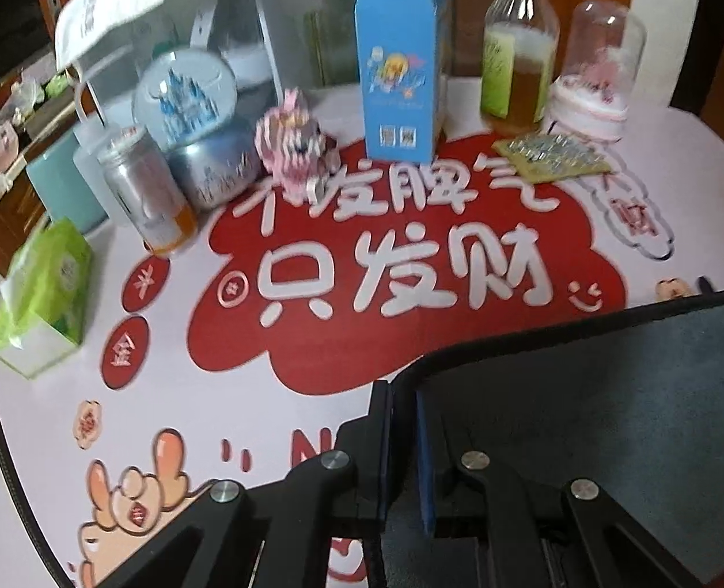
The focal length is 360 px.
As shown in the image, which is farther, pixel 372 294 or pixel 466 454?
pixel 372 294

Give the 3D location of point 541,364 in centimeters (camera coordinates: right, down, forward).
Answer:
(10.0, 3.9, 17.8)

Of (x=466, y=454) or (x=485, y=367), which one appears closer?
(x=466, y=454)

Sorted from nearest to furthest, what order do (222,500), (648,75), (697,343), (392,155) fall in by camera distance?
(222,500)
(697,343)
(392,155)
(648,75)

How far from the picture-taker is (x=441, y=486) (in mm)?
69

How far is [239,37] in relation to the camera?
28.3 centimetres

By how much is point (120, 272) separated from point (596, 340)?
399 mm

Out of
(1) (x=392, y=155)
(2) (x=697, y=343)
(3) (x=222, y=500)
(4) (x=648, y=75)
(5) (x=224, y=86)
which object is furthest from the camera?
(4) (x=648, y=75)

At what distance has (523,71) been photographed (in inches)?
10.36

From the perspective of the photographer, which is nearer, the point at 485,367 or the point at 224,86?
the point at 485,367

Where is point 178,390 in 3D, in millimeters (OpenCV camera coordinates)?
(-125, 64, 211)

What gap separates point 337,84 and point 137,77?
32.5cm

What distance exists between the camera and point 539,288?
22.0 centimetres

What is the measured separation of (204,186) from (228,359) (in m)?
0.158

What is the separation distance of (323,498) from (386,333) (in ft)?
0.510

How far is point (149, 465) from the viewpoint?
182 millimetres

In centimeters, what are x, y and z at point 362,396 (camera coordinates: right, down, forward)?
(0.0, 5.8, 19.5)

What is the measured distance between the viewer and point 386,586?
0.113 metres

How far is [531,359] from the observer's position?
0.180m

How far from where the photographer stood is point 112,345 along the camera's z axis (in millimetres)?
240

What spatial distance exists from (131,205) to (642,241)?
0.428 meters

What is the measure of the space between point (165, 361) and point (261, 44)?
0.311 meters

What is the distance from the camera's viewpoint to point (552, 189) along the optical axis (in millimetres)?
279
